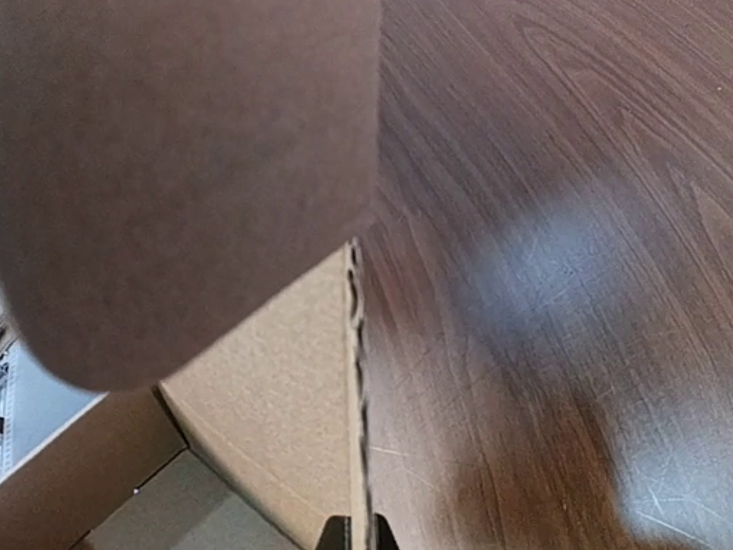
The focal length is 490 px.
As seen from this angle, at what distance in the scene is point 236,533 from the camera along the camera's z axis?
25.7cm

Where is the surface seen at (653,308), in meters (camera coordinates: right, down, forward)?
(0.181, 0.021, 0.272)

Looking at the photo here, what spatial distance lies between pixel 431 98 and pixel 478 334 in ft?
0.79

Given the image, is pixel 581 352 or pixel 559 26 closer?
pixel 581 352

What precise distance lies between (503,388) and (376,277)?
0.14 m

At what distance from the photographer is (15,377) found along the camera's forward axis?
2.142ft

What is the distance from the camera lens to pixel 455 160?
1.316ft

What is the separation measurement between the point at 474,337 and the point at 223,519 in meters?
0.20

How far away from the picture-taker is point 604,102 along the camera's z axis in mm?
348

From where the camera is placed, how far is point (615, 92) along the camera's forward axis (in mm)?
345

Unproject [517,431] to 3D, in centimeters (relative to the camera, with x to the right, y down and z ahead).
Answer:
(9.6, 9.8, 28.7)

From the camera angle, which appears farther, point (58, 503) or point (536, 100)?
point (536, 100)

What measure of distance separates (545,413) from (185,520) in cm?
23.5

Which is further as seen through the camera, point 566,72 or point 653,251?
point 566,72

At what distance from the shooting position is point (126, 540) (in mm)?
257

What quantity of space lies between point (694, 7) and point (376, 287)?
39.1 centimetres

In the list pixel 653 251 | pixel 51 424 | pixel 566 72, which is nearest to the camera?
pixel 653 251

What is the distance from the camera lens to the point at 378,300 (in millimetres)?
383

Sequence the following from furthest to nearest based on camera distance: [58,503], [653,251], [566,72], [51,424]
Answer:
[51,424] → [566,72] → [653,251] → [58,503]

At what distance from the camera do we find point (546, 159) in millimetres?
357

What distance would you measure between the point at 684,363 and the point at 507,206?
0.17 meters

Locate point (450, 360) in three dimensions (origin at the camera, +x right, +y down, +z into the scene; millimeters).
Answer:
(58, 59, 332)

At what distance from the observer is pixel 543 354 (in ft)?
0.98
